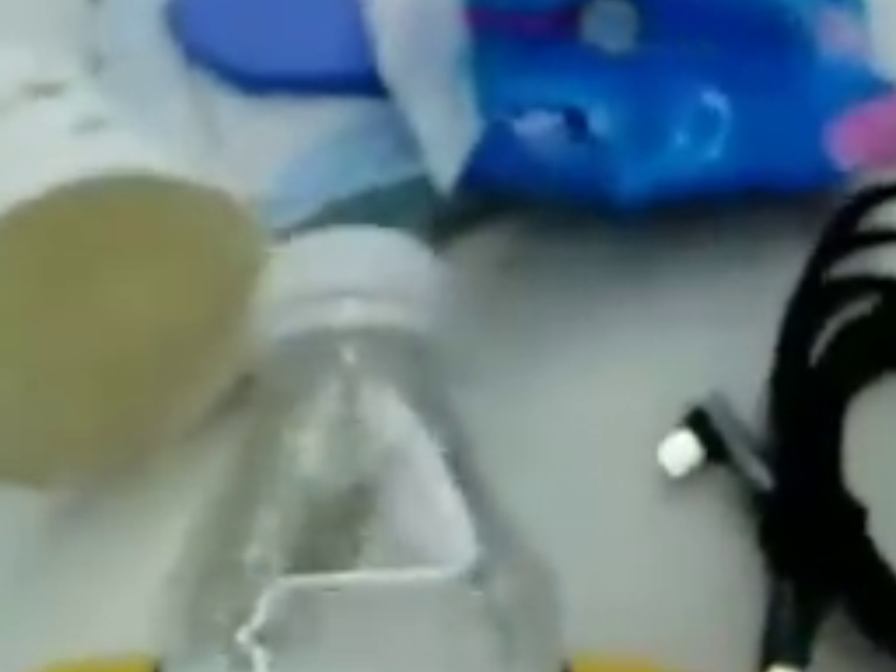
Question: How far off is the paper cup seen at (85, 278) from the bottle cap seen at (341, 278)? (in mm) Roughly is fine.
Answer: 42 mm or so.

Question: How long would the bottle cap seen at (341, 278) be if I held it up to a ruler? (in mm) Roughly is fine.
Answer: Around 30 mm long.

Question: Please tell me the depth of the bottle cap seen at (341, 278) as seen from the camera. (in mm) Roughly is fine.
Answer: Its depth is about 122 mm.

